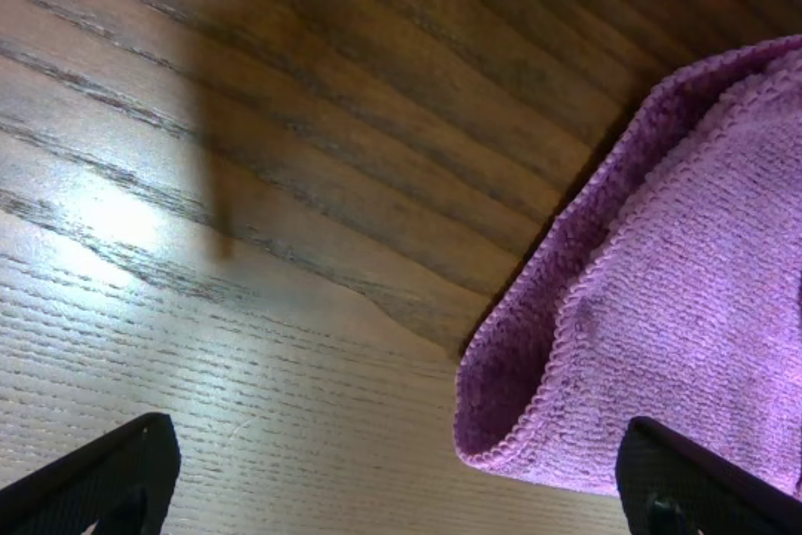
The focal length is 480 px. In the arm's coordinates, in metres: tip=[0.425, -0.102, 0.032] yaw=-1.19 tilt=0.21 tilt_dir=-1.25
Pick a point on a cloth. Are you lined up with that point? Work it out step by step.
Cloth: pixel (677, 314)
Where the gripper would land: (358, 326)
Offset right in the image ≈ 0.082 m
Offset up in the image ≈ 0.006 m
Image right, in the arm's axes = (cos(yaw), sin(yaw)) = (cos(-1.19), sin(-1.19)) = (0.372, -0.928)
Image up, in the arm's axes = (-sin(yaw), cos(yaw)) = (0.928, 0.372)
Move = offset right × image right + offset up × image up = 0.082 × (0.372, -0.928) + 0.006 × (0.928, 0.372) = (0.036, -0.074) m
Target = tip + move = (0.425, -0.102) + (0.036, -0.074) = (0.461, -0.176) m
Distance to move = √(0.036² + (-0.074)²) = 0.082 m
Lined up (within 0.02 m)? 0.082 ≥ 0.02, so no
